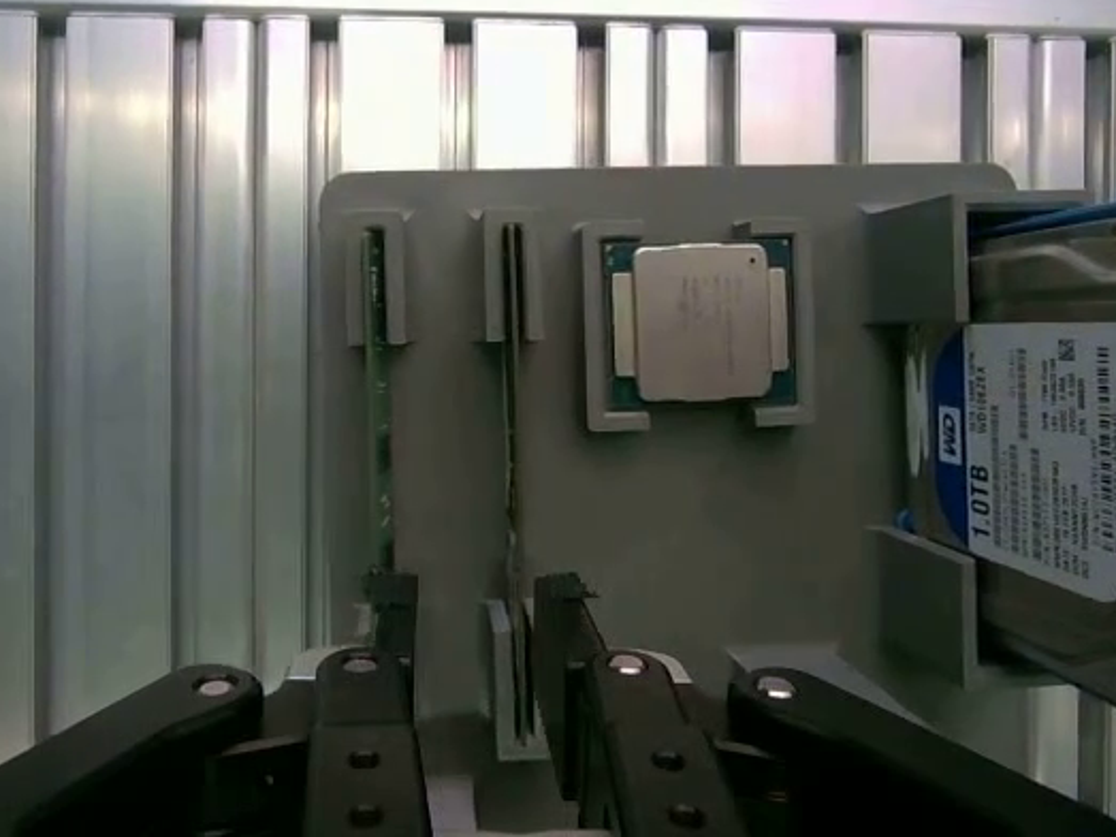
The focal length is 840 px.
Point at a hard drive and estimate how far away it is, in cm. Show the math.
Pixel: (1042, 477)
Edge pixels: (1016, 229), (1016, 654)
Size in pixels = 654 - 229 = 425 px
Real size ~ 10.2 cm
Depth = focal length * real size / size in pixels = 840 * 10.2 / 425 = 20.2 cm
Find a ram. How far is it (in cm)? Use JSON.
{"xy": [513, 432], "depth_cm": 23.0}
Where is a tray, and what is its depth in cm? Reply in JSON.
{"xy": [703, 539], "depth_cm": 24.4}
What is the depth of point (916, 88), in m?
0.256
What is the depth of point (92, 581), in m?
0.245
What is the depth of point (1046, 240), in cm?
18.8
